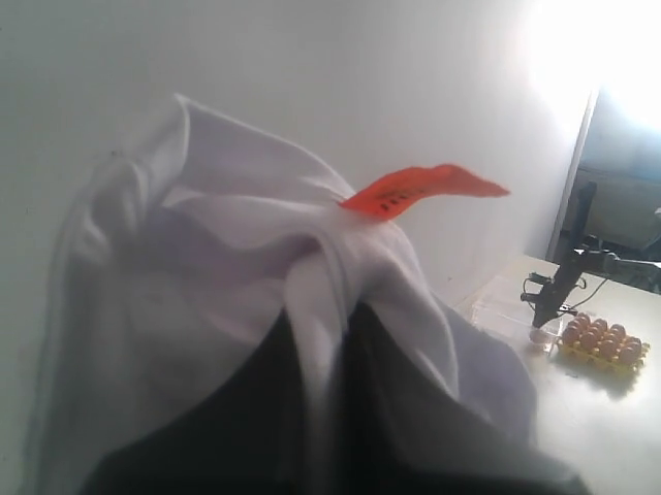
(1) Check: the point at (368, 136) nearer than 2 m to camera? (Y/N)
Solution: Y
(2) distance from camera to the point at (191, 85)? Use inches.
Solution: 21.9
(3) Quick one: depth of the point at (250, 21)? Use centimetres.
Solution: 60.0
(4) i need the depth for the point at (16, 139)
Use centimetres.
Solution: 43.2
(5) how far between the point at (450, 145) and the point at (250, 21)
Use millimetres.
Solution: 730
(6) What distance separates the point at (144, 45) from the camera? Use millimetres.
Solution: 498
